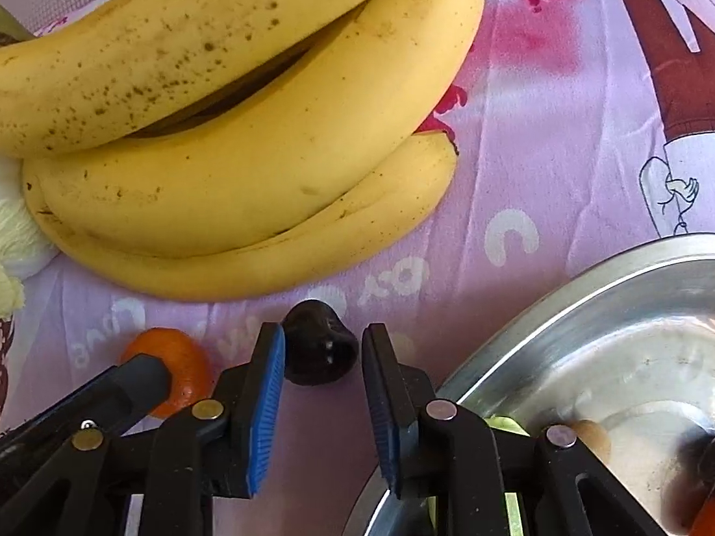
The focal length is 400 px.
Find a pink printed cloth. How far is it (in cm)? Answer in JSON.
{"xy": [572, 136], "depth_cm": 13.1}
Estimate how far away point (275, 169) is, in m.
0.10
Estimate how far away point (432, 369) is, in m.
0.13
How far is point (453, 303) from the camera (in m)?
0.13
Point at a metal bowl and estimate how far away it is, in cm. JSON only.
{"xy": [637, 292], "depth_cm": 9.4}
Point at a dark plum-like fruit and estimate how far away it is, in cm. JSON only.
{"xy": [317, 344], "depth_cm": 12.6}
